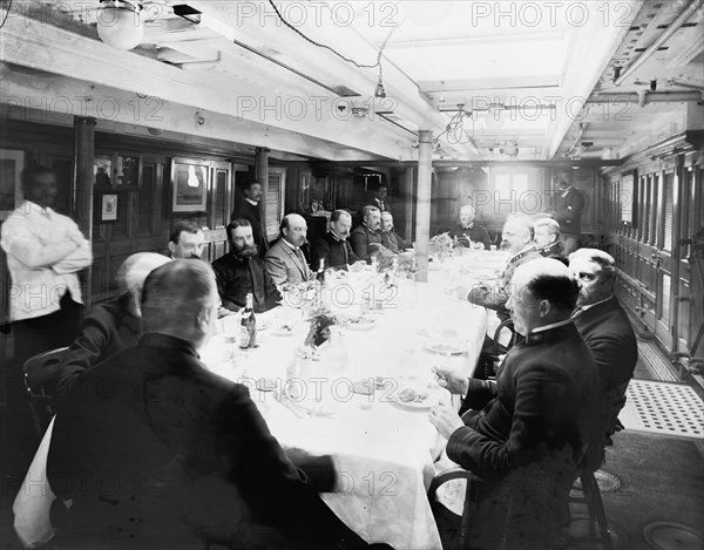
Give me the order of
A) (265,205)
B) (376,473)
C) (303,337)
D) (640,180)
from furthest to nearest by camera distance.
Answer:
(265,205) → (640,180) → (303,337) → (376,473)

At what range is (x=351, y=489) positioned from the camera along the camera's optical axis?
142 cm

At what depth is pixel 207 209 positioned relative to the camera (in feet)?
18.8

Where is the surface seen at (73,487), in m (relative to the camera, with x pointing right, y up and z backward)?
(-0.75, -0.57, -1.43)

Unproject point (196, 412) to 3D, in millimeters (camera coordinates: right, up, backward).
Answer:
(-389, -343, -1331)

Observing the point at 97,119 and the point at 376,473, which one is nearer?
the point at 376,473

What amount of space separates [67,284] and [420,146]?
2.88 meters

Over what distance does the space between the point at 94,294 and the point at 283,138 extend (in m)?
3.41

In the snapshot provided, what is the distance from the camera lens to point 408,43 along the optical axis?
310 centimetres

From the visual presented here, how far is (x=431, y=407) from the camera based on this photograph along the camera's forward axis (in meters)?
1.64

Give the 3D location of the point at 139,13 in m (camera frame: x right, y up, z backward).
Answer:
(-0.74, 0.91, -1.85)

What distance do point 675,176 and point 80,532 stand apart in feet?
9.09

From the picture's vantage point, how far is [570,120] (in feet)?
12.7

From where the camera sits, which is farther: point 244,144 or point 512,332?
point 244,144

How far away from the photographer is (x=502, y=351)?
3322 mm

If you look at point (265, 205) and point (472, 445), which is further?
point (265, 205)

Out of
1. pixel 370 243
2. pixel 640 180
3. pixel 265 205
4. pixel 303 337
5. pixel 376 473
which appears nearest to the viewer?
pixel 376 473

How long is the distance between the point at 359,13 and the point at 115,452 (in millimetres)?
2099

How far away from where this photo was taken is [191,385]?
1.33 meters

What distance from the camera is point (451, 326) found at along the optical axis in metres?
2.84

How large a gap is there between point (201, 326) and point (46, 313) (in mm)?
763

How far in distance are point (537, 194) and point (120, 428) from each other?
4.06 meters

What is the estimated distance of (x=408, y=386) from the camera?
1833mm
